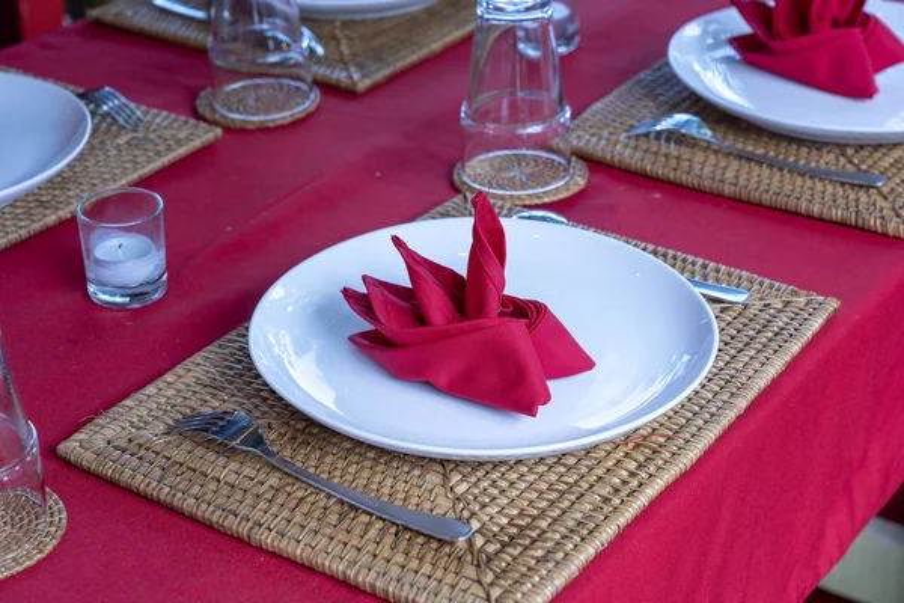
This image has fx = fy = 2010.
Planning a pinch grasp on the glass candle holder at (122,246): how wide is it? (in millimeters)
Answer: The glass candle holder at (122,246) is approximately 50 mm in width.
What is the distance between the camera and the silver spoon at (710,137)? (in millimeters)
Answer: From where the picture was taken, the silver spoon at (710,137) is about 1381 mm away.
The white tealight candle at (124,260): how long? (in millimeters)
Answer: Judging from the image, the white tealight candle at (124,260) is about 45 mm long.
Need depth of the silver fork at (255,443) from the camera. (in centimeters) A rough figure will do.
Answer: The z-distance from the camera to the silver fork at (255,443) is 104 cm.
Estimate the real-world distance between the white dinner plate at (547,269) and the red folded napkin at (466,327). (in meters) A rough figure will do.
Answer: The estimated distance from the red folded napkin at (466,327) to the white dinner plate at (547,269) is 0.13 m.
